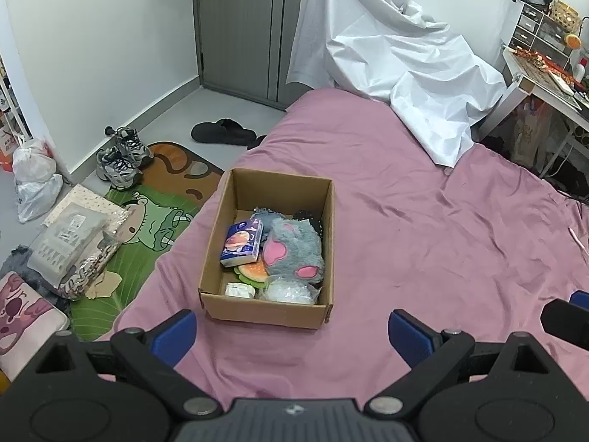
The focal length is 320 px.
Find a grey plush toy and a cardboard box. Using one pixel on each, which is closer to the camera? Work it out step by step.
Grey plush toy: pixel (293, 244), depth ≈ 39.3 cm
Cardboard box: pixel (248, 190), depth ≈ 47.5 cm
Comparison: 39.3 < 47.5
Closer to the camera: grey plush toy
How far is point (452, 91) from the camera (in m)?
0.734
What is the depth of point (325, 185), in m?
0.450
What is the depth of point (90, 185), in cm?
111.3
